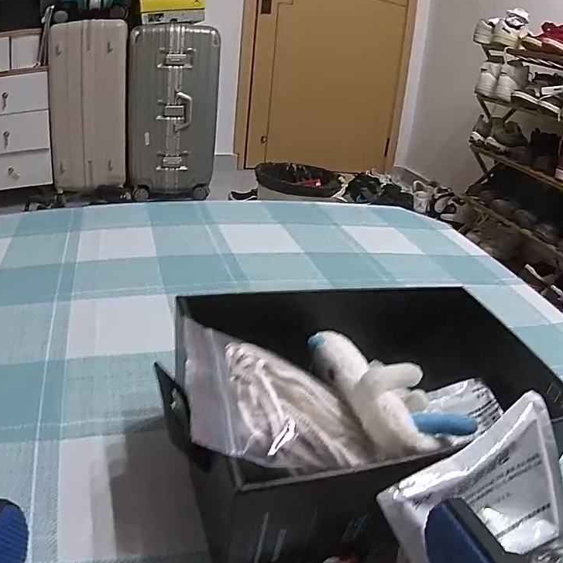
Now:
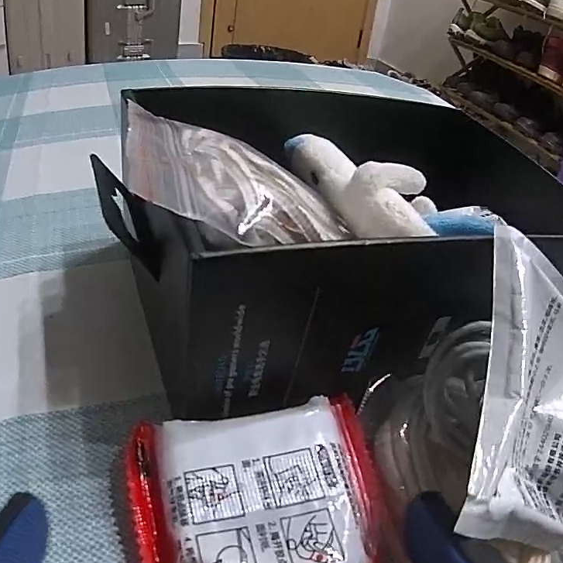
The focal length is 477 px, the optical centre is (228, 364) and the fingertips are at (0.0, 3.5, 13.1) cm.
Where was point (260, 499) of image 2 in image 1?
out of view
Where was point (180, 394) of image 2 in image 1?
[219, 552]
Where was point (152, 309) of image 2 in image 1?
[201, 490]
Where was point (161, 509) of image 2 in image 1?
out of view
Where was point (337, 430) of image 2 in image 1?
out of view
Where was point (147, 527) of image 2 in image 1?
out of view
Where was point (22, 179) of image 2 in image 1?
[81, 336]
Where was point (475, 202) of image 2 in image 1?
[470, 374]
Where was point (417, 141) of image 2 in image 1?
[422, 319]
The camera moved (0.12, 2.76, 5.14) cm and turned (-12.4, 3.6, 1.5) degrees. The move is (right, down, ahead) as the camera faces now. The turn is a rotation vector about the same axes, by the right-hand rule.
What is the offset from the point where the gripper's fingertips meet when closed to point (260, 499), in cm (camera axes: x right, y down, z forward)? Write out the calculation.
In image 1: out of view, so can't triangulate
Depth ≈ 11.2 cm
Right of the camera = (x - centre x) · depth / focal length = (260 - 228) · 11.2 / 477 = 0.8 cm
Down from the camera = (y - centre y) · depth / focal length = (499 - 364) · 11.2 / 477 = 3.2 cm
From the fingertips = (right, down, depth) - fingertips = (0.8, 3.2, 11.2) - (0.0, 3.5, 13.1) = (0.8, -0.3, -1.9) cm
Would closing now pinch that exact spot? yes
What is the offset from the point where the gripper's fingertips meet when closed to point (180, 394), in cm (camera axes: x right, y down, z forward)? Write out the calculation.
In image 1: (219, 552)
Lens distortion: too large to triangulate
Depth ≈ 13.5 cm
Right of the camera = (x - centre x) · depth / focal length = (180 - 228) · 13.5 / 477 = -1.4 cm
Down from the camera = (y - centre y) · depth / focal length = (394 - 364) · 13.5 / 477 = 0.8 cm
From the fingertips = (right, down, depth) - fingertips = (-1.4, 0.8, 13.5) - (0.0, 3.5, 13.1) = (-1.4, -2.7, 0.4) cm
Would closing now pinch that exact spot? no
